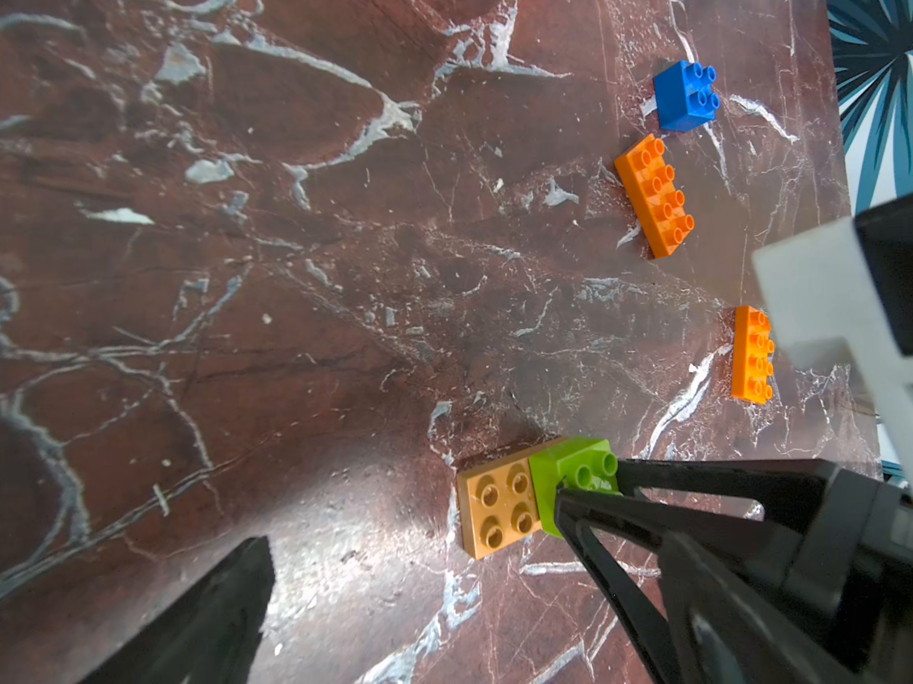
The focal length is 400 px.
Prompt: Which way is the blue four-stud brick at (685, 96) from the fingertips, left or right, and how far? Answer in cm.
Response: right: 13.8

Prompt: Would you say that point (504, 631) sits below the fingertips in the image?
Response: yes

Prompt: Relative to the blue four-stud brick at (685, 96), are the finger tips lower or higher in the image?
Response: lower

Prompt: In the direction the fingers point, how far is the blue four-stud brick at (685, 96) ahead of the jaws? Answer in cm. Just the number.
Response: 21.9

